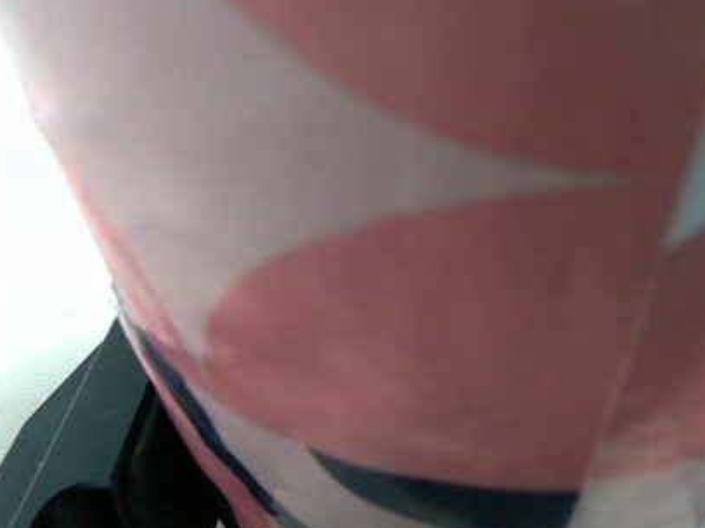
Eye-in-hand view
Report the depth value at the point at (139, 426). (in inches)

Roughly 2.6 inches

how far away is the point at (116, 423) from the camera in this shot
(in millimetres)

Roughly 66 millimetres

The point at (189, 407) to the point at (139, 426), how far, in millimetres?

Roughly 6 millimetres

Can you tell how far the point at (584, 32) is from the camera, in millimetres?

Roughly 41 millimetres

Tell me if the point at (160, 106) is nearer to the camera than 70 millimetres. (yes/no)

Yes

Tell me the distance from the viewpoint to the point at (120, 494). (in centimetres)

Roughly 6.4 centimetres

